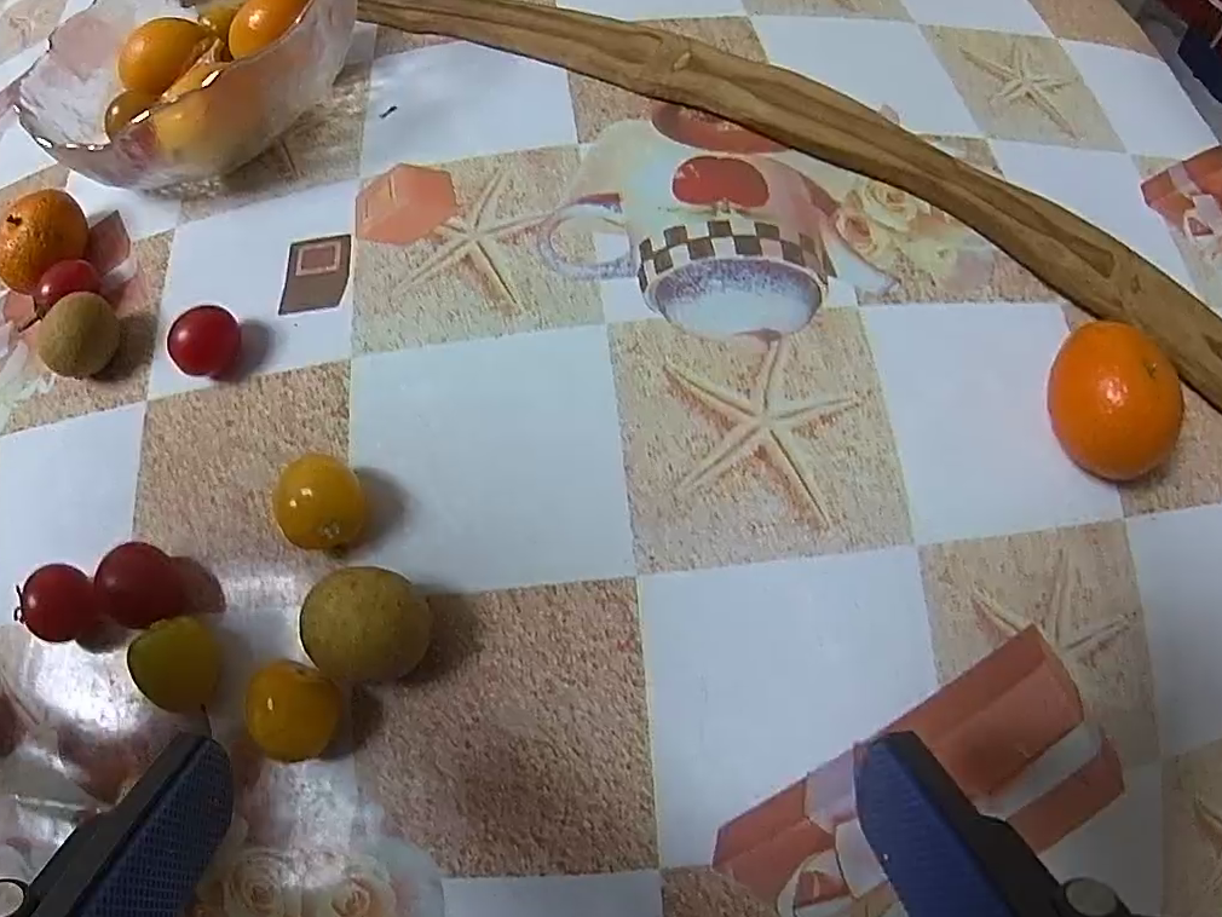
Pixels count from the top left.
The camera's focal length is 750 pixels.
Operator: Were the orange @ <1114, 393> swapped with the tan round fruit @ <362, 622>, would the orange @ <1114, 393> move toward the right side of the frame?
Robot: no
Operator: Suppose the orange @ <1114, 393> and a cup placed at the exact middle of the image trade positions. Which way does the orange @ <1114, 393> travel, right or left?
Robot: left
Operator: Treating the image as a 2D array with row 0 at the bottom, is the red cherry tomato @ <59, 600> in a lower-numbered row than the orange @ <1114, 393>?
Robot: yes
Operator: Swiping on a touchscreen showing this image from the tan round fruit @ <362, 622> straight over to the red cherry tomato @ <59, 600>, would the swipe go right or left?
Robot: left
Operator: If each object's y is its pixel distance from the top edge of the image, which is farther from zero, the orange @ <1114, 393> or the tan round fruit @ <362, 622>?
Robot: the tan round fruit
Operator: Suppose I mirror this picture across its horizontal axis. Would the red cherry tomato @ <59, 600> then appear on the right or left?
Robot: left
